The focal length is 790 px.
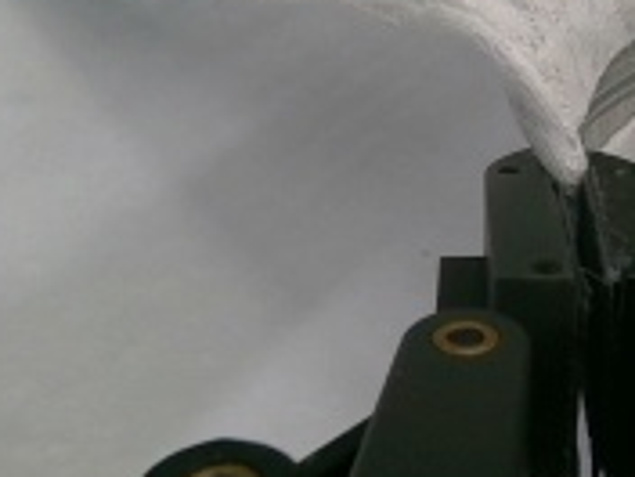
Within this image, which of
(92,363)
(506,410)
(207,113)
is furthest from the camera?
(207,113)

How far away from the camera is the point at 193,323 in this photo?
14.6cm

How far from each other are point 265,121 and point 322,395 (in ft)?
0.187

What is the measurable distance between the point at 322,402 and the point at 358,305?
2.0 centimetres

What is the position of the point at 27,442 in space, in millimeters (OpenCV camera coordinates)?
(-44, 31, 134)

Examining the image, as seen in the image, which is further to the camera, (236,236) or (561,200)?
(236,236)

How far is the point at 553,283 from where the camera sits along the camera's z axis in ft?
0.254

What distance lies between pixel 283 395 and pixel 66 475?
35mm

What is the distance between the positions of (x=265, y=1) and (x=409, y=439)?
0.134m

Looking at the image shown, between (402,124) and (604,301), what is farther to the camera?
(402,124)

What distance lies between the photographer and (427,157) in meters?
0.169

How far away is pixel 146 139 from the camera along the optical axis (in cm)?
15.8

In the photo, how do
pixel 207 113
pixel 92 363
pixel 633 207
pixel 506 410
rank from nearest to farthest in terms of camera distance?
pixel 506 410 → pixel 633 207 → pixel 92 363 → pixel 207 113

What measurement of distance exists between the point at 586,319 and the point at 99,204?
0.098 meters

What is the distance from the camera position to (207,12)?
172 millimetres

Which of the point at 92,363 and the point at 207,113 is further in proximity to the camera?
the point at 207,113

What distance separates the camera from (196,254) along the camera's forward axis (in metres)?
0.152

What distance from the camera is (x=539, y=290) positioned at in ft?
0.255

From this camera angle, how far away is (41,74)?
0.522 ft

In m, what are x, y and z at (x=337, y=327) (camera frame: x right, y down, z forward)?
(0.004, 0.017, 0.151)

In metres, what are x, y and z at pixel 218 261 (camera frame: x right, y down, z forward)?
(-0.017, 0.004, 0.152)

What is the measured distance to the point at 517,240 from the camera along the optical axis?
0.085m

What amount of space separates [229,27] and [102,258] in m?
0.056
